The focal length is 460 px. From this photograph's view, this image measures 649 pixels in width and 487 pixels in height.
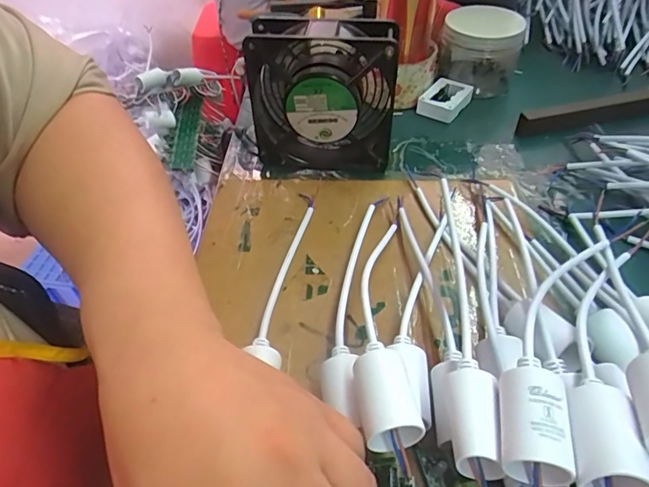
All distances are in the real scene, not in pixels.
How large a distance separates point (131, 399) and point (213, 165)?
0.601m

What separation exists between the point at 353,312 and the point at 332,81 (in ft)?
0.608

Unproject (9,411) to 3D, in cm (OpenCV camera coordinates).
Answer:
(-14.5, 7.7, 20.9)

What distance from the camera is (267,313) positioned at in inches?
12.38

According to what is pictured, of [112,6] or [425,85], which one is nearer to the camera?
[425,85]

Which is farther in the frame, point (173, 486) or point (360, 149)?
point (360, 149)

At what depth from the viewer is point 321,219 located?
0.378m

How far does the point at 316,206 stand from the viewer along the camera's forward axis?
1.284 ft

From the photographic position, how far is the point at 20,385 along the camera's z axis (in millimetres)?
221

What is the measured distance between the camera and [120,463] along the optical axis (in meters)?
0.174

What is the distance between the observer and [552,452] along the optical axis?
18.1cm

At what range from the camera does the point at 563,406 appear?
0.195 meters

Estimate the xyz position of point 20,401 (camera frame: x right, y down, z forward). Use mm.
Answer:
(-145, 76, 217)

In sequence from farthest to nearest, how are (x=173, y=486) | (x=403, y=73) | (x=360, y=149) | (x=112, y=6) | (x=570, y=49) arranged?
(x=112, y=6), (x=570, y=49), (x=403, y=73), (x=360, y=149), (x=173, y=486)

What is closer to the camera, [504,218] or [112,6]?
[504,218]

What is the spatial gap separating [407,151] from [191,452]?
35.2 centimetres

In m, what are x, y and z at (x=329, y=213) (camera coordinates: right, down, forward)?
(0.004, -0.025, 0.383)

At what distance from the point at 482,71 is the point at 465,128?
0.109 meters

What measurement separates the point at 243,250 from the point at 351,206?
98 mm

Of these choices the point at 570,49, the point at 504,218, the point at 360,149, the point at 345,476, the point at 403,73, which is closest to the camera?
the point at 345,476

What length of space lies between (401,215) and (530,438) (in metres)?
0.208

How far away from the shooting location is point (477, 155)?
435mm

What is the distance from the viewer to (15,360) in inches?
8.76
